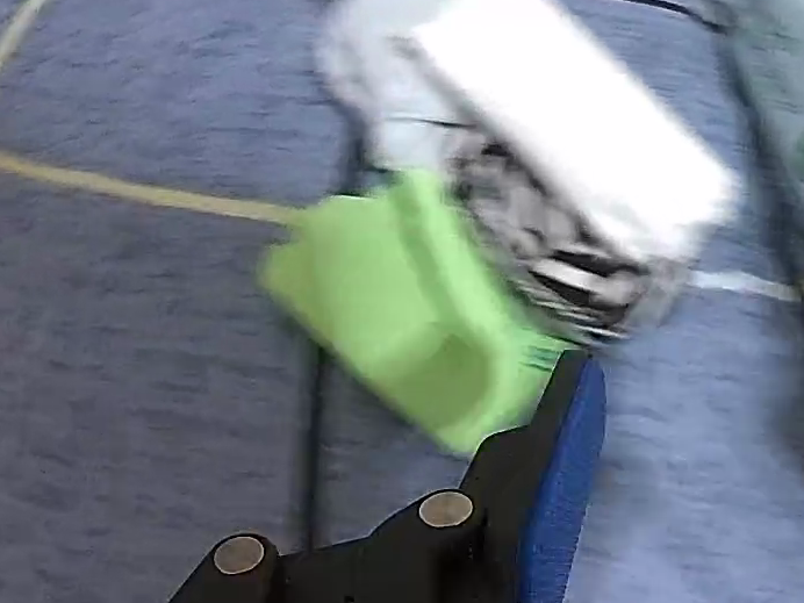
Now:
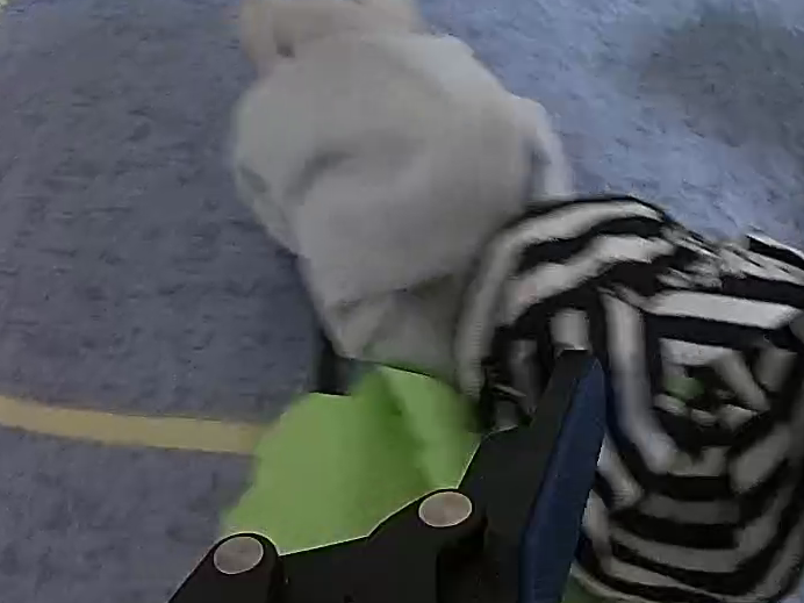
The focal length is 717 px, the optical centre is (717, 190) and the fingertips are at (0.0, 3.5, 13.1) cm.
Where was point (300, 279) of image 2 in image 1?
[346, 134]
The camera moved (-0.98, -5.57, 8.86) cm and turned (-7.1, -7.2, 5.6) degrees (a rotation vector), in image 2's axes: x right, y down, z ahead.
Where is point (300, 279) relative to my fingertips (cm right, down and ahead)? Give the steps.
Match in image 1: (346, 134)
Lens distortion: too large to triangulate
Estimated depth ~ 14.2 cm
Right of the camera ~ -9.5 cm
Down from the camera ~ 2.0 cm
From the fingertips = (right, down, depth) - fingertips = (-9.5, 2.0, 14.2) - (0.0, 3.5, 13.1) = (-9.5, -1.5, 1.1) cm
Is that point where the fingertips would close? no
